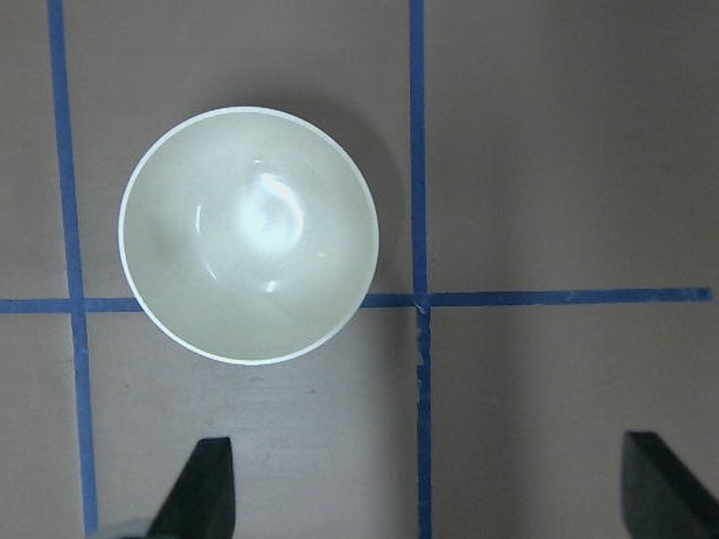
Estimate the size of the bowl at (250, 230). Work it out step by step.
True size ≈ 15.1 cm
Opposite edges: (119, 235), (377, 235)
Size in the image = 377 - 119 = 258 px
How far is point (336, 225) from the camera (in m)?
0.437
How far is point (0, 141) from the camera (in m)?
0.430
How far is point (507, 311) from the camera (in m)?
0.451
